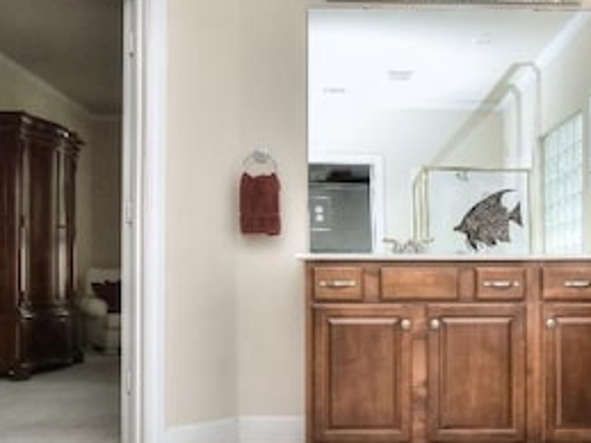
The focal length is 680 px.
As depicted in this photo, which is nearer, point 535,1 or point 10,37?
point 535,1

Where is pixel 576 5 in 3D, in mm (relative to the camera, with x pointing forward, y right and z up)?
(3372, 1399, 1061)

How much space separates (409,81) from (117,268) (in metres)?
5.87

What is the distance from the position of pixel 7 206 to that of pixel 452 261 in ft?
13.6

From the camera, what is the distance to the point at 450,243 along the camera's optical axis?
10.9 feet

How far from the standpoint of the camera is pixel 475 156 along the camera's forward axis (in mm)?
3347

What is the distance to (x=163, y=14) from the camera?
3.23 m

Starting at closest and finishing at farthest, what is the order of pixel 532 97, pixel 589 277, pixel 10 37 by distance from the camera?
pixel 589 277 < pixel 532 97 < pixel 10 37

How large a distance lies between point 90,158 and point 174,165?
5.81 meters

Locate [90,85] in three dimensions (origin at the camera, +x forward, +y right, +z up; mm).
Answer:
(7411, -2065, 1360)

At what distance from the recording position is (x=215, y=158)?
11.0 ft

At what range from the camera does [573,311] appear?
2.83m

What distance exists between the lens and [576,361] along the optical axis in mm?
2805

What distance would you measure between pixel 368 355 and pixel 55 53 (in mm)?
4631

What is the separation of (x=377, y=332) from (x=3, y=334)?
151 inches

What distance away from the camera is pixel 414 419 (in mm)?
2822

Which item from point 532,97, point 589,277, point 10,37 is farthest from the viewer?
point 10,37

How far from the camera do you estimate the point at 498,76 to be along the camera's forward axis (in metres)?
3.40

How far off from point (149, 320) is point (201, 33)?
137cm

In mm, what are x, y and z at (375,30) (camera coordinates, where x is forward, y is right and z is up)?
(3453, 408, 931)

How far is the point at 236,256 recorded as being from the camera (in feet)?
11.1

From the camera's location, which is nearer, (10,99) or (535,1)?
(535,1)

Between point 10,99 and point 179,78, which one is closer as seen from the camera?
point 179,78
